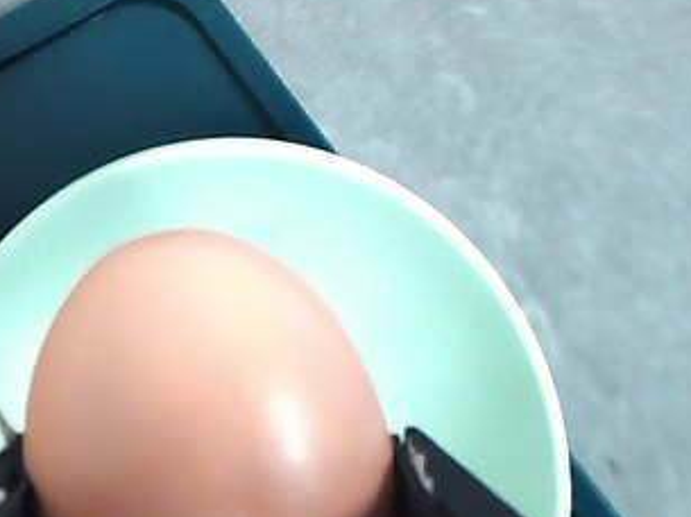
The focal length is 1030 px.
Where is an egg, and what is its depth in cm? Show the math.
Location: (209, 447)
Opposite edges: (39, 515), (389, 451)
Size in the image = √((389 - 39)² + (515 - 451)²) = 356 px
Physical size ≈ 4.0 cm
Depth = focal length × physical size / size in the image = 1030 × 4.0 / 356 = 11.6 cm
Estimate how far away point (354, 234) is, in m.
0.252
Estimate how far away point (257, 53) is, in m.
0.310
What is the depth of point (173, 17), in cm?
31.3
